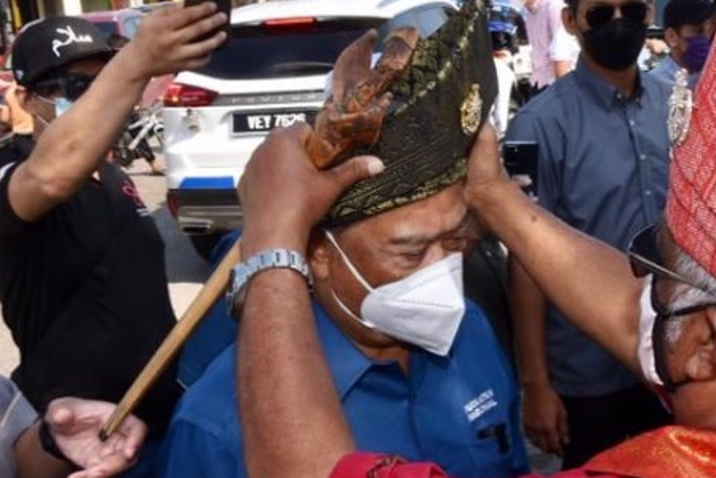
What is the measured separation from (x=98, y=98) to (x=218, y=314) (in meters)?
0.54

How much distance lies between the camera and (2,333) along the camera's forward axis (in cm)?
707

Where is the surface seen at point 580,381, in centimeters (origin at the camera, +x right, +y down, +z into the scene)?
(76, 49, 340)

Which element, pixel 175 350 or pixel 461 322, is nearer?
pixel 175 350

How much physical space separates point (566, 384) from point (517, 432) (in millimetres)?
1594

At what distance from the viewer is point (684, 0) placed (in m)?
6.97

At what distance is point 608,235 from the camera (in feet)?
11.3

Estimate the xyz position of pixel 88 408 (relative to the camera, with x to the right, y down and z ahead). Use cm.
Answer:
(-49, 31, 190)

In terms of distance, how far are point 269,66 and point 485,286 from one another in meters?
4.65

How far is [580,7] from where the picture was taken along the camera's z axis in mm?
3847

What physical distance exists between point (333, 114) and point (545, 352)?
6.91ft

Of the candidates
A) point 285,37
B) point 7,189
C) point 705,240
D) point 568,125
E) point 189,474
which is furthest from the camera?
point 285,37

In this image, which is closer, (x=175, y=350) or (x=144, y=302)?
(x=175, y=350)

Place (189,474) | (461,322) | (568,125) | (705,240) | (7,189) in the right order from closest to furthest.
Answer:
(705,240) → (189,474) → (461,322) → (7,189) → (568,125)

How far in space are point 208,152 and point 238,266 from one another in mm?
6096

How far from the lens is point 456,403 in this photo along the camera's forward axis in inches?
69.5

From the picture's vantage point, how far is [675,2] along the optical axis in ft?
23.4

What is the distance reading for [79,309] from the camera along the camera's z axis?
8.86 ft

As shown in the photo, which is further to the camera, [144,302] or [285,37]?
[285,37]

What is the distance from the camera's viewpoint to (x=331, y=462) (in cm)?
121

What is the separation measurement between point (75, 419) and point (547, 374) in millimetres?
1875

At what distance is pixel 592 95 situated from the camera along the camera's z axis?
3.59 m

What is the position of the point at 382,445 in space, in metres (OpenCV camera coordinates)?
(0.04, 0.34, 1.63)
